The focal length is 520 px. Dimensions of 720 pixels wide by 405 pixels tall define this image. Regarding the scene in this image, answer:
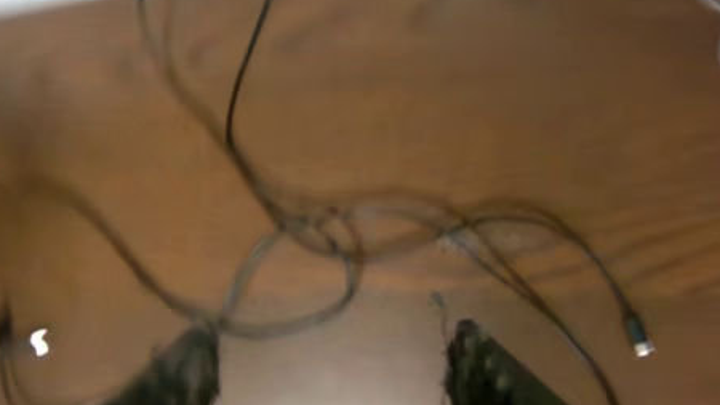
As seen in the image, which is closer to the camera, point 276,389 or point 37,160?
point 276,389

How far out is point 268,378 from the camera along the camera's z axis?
1.560 ft

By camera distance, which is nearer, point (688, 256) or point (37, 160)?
point (688, 256)

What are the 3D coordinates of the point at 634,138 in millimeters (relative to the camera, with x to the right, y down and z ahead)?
(226, -54, 446)

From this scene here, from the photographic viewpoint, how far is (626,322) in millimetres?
426

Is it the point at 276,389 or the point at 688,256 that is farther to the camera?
the point at 276,389

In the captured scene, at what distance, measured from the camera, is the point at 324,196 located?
0.490 m

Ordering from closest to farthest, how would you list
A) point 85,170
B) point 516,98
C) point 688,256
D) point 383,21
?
1. point 688,256
2. point 516,98
3. point 383,21
4. point 85,170

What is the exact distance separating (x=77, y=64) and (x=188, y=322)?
32.7 cm

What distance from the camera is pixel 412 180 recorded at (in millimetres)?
476

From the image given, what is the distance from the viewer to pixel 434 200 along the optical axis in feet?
1.541

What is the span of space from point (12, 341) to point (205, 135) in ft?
1.011

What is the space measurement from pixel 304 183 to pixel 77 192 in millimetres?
260

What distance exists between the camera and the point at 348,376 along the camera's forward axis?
46.2 cm

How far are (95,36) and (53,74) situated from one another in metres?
0.068

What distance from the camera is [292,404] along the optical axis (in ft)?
1.535

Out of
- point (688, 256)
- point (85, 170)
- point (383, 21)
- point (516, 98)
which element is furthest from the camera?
point (85, 170)

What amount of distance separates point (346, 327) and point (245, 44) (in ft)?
0.997

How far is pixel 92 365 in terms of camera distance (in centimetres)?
51.2

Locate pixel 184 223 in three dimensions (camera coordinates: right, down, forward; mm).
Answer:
(-178, 21, 514)

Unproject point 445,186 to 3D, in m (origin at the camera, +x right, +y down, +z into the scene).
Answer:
(0.075, -0.015, 0.470)

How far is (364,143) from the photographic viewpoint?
1.609ft

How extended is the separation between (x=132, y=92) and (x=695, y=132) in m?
0.538
